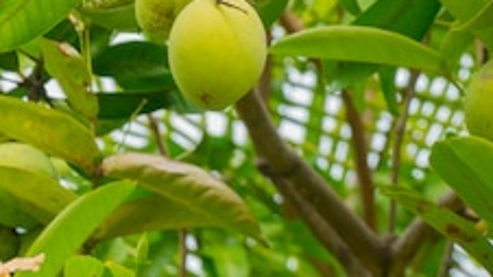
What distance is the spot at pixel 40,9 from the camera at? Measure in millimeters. Approximately 2109 millimeters.
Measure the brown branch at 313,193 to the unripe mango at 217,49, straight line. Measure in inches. About 30.2 inches apart.
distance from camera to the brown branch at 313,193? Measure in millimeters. Around 2532 millimeters.
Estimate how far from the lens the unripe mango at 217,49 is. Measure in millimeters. The depth is 1787 millimeters.
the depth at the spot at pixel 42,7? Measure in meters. 2.112 meters, roughly.
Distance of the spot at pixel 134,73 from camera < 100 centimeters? no
